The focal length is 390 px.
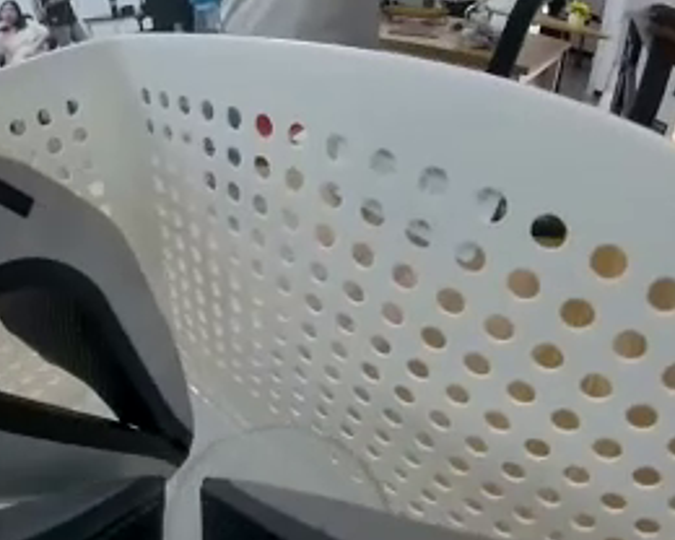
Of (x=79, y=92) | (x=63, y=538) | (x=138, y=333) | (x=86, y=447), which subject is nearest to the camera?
(x=63, y=538)

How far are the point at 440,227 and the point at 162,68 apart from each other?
0.456ft

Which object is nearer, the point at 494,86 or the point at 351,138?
the point at 494,86

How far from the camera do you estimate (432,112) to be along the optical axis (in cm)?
11.2

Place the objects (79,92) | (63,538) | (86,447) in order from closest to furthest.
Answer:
(63,538) → (86,447) → (79,92)

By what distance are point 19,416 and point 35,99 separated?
0.514ft

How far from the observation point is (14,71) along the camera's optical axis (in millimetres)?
133

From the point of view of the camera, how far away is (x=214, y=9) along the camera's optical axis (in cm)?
35.1

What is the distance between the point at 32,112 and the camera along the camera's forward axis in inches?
5.75

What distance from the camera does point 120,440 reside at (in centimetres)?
10.7

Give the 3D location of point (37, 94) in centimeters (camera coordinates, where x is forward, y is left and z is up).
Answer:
(14.5, 13.8, 9.2)

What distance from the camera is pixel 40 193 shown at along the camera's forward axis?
0.092m

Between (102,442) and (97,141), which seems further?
(97,141)

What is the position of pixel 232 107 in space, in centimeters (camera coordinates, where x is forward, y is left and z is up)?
(15.0, 3.9, 6.6)

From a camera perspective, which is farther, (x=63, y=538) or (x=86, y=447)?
(x=86, y=447)

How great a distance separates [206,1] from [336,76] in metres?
0.326

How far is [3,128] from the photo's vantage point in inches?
5.41

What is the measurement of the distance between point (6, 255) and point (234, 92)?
106 millimetres

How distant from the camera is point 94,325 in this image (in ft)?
0.358

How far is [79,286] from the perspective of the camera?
0.103m

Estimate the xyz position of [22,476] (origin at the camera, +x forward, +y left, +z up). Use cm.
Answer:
(7.9, 8.5, -6.2)

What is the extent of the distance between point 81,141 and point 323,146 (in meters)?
0.135

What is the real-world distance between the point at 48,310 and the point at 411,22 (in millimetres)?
1843
